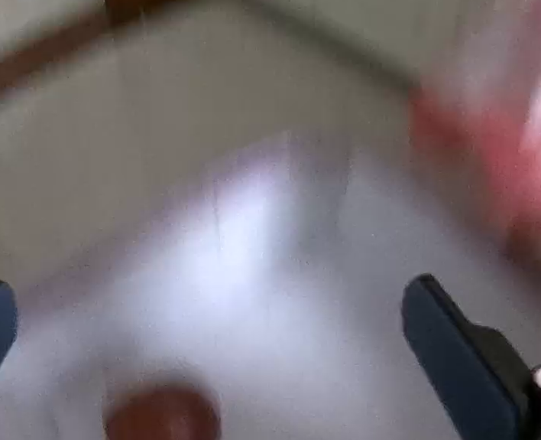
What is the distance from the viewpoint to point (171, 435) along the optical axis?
231 millimetres

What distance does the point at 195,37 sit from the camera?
4.062 feet

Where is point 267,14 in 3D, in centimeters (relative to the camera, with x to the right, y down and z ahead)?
(0.2, -60.3, 130.3)

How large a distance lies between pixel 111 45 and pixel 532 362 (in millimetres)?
1284

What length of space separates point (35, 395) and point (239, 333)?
0.458ft

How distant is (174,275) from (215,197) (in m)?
0.056

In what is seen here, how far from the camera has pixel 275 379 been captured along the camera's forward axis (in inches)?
11.58

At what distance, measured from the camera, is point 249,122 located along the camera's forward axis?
1052 mm

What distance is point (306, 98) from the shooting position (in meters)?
1.097

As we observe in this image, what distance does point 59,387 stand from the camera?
0.874 feet

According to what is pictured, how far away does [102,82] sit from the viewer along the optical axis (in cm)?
112.2

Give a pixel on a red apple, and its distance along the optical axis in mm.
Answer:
[163,427], 228 mm

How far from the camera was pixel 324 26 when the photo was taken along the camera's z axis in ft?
3.651

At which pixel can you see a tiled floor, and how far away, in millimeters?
(173, 74), 1142 millimeters

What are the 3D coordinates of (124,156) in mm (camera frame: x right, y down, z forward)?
(-317, -135, 986)

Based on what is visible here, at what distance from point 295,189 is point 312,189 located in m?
0.014

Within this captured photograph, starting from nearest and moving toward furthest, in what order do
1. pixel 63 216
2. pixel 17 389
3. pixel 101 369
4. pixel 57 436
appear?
1. pixel 17 389
2. pixel 57 436
3. pixel 101 369
4. pixel 63 216

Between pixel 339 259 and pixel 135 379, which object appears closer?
pixel 135 379
